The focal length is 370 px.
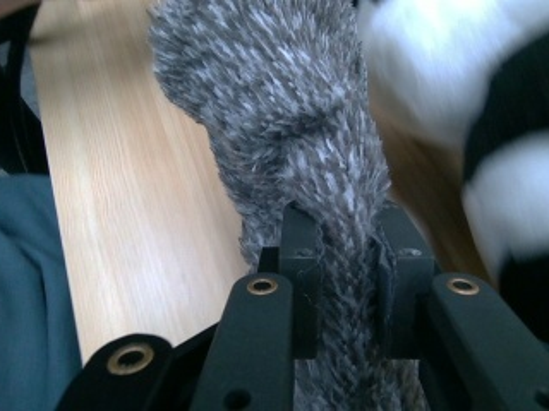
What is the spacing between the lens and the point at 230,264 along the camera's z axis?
0.199m

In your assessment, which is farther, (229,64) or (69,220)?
(69,220)

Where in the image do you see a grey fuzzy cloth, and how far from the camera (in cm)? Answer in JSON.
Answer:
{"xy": [290, 129], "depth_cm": 8.9}

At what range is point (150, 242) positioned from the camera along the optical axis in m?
0.216

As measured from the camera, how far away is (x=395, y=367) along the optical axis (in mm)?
86

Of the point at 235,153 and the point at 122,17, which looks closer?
the point at 235,153

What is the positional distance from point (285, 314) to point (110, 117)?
0.237 m

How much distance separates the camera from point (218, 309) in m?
0.192

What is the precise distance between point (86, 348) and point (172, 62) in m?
0.170

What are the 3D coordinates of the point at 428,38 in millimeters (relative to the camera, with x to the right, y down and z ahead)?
(53, -58, 124)

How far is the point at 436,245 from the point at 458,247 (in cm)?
1.0

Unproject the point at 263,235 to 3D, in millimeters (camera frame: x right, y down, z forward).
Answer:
(-3, 9, 109)

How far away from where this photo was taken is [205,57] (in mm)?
94

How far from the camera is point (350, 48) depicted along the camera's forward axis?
8.9 cm

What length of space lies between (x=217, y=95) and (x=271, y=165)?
2.2cm

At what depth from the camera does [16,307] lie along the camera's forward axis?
0.231 metres

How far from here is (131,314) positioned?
0.204 m

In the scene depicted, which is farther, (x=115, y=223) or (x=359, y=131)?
(x=115, y=223)
